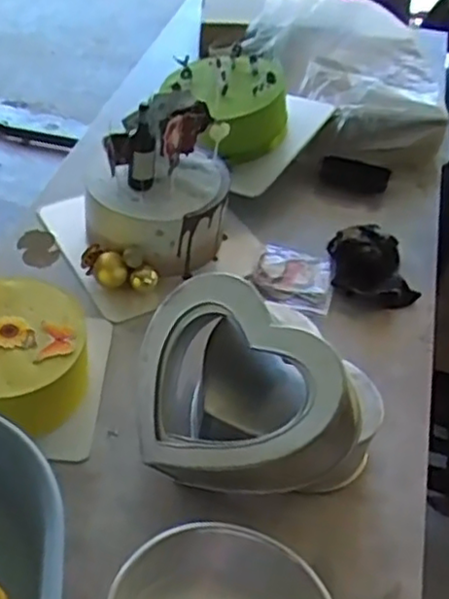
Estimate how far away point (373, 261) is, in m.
0.912
